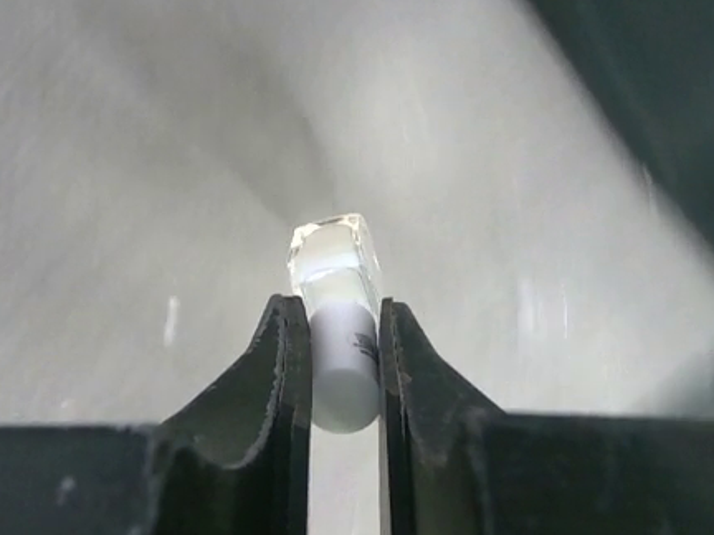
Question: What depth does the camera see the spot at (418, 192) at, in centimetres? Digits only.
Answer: 22.6

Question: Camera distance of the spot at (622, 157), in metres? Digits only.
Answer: 0.230

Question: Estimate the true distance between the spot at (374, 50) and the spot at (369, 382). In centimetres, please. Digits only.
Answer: 11.8

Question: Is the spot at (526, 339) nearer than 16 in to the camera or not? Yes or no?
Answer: yes

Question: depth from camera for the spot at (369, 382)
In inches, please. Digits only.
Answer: 4.8

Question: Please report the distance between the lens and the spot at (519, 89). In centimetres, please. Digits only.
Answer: 21.3

